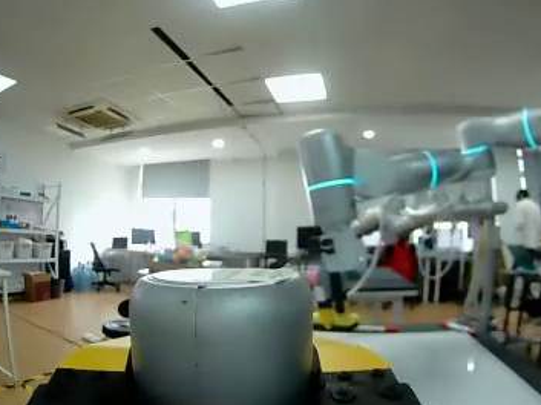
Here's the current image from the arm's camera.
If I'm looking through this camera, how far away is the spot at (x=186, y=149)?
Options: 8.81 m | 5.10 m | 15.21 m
5.10 m
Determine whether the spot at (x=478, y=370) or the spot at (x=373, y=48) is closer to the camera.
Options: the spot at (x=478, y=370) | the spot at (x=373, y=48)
the spot at (x=478, y=370)
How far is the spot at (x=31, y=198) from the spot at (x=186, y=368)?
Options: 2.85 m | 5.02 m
5.02 m
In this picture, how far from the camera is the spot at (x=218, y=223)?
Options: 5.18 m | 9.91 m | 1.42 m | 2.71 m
5.18 m
